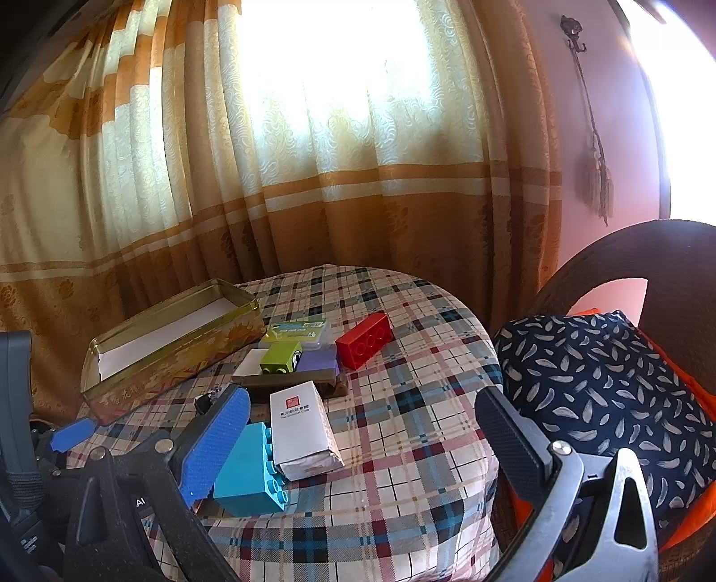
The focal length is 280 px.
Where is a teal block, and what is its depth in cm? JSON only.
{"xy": [249, 484], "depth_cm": 13.6}
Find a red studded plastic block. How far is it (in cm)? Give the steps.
Position in the image: (359, 344)
Edges: (355, 327), (375, 353)
Span in the image = √((375 − 355)² + (353 − 327)²) = 33 px
True span ≈ 3.5 cm
Depth = focal length × true span / span in the image = 280 × 3.5 / 33 = 29.7 cm
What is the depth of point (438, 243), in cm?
58.9
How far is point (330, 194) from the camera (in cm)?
55.3
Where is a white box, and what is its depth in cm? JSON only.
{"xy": [304, 441], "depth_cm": 17.0}
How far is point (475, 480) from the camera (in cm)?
13.8
